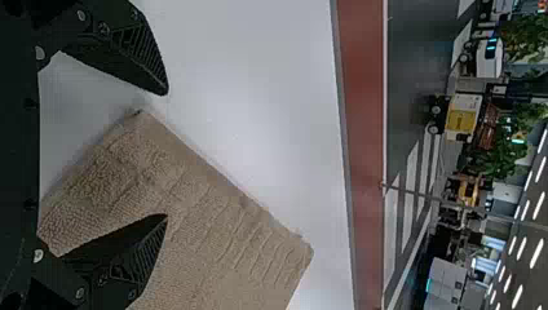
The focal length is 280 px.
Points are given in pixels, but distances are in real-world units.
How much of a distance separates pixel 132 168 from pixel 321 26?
0.835 feet

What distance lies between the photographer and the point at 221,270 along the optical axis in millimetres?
269

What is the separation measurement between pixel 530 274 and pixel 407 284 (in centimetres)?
383.0

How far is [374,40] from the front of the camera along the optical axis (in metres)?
2.460

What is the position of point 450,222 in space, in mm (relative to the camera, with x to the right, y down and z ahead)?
(4805, 1883, 7566)

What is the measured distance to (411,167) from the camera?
174.47 inches

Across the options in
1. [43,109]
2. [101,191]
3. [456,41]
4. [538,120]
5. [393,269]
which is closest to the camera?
[43,109]

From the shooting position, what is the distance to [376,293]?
430.8 centimetres

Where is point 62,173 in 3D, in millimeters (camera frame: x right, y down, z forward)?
(-118, 11, 155)

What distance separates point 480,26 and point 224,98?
9.349 metres

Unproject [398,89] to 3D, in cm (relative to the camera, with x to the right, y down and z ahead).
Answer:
(142.7, -73.5, 319.4)

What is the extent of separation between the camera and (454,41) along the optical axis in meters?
5.307

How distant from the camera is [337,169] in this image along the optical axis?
0.432 m

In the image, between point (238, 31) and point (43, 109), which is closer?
point (43, 109)

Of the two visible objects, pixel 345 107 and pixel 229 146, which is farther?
pixel 345 107

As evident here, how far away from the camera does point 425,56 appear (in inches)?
152.87

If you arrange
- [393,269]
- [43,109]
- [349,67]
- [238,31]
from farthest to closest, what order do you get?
[393,269]
[349,67]
[238,31]
[43,109]

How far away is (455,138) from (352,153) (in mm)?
3174

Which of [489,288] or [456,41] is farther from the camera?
[489,288]

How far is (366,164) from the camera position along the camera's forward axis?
288.9 cm

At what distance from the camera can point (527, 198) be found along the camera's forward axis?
370.05 inches

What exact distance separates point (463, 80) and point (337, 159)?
6.814 m

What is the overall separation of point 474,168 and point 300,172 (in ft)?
34.502
